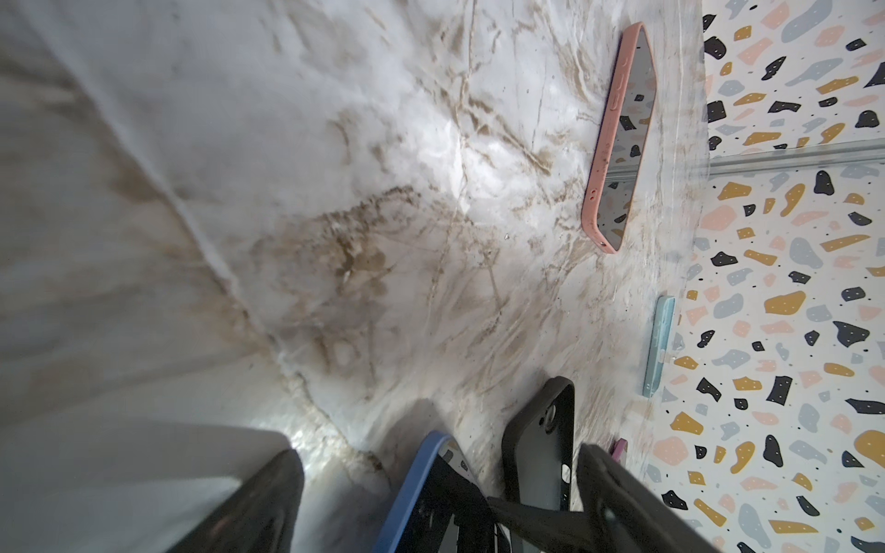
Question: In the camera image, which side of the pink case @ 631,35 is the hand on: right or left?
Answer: left

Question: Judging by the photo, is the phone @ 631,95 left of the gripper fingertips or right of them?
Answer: right

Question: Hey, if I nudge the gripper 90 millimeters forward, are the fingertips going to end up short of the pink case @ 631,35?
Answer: yes

